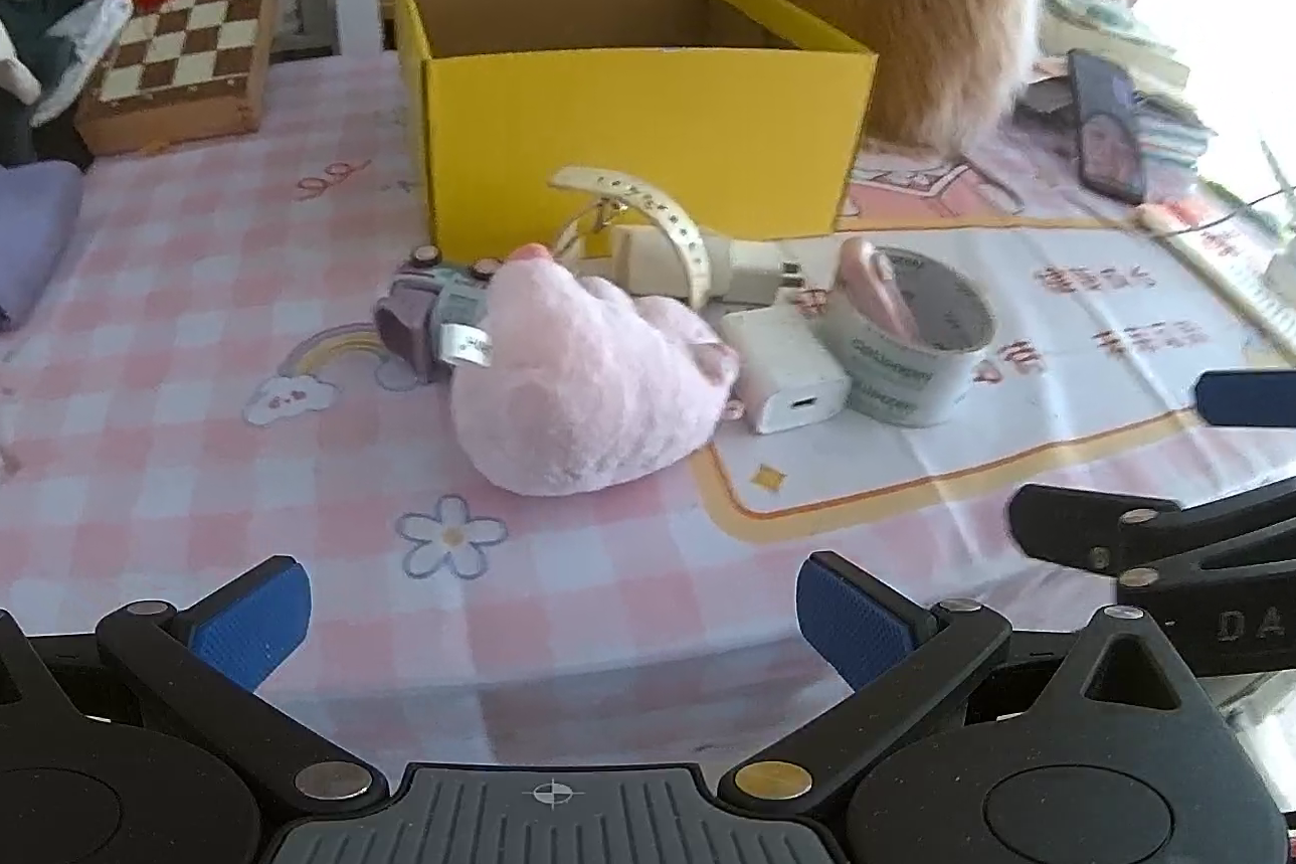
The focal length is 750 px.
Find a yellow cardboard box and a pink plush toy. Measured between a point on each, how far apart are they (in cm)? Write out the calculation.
Yellow cardboard box: pixel (645, 139), depth ≈ 34.9 cm
Pink plush toy: pixel (585, 390), depth ≈ 23.5 cm
Offset across the image ≈ 12.4 cm
Depth offset = 34.9 − 23.5 = 11.4 cm
Distance = √(offset across the image² + depth offset²) = √(12.4² + 11.4²) = 16.8 cm
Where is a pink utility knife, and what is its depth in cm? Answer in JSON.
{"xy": [872, 290], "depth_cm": 30.8}
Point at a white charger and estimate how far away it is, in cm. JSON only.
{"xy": [786, 365], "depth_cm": 30.0}
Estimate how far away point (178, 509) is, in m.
0.265
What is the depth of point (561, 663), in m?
0.230
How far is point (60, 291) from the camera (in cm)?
36.4
